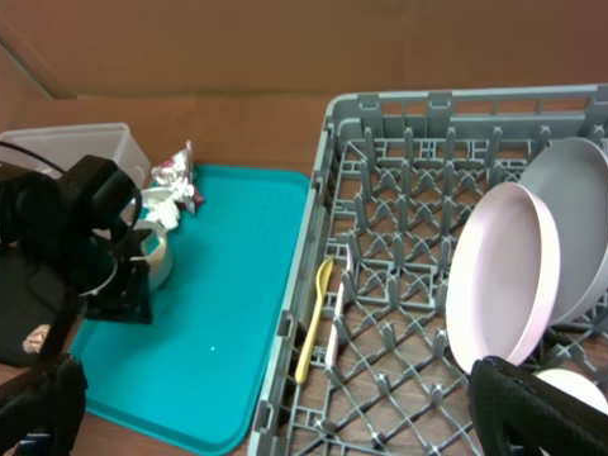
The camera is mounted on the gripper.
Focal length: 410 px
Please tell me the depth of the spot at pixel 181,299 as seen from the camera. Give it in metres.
Around 0.598 metres.
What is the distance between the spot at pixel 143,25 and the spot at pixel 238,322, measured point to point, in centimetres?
Roughly 56.1 centimetres.
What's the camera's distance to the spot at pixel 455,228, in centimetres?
I'd estimate 55.3 centimetres.
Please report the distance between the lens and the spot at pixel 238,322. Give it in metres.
The depth is 0.561 metres.
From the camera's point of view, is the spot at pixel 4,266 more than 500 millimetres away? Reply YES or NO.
YES.
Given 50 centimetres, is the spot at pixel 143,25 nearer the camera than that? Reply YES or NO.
NO.
